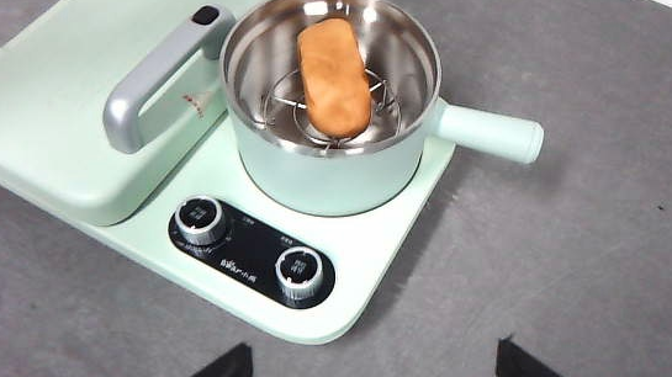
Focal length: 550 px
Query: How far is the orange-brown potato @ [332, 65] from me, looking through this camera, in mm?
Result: Roughly 393mm.
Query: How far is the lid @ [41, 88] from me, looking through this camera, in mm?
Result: Roughly 429mm.
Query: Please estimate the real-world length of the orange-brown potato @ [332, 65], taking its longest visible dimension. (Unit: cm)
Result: That's around 9cm.
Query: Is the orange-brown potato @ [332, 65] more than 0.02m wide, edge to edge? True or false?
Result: true
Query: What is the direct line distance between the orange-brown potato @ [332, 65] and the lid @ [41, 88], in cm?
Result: I'd say 23cm.
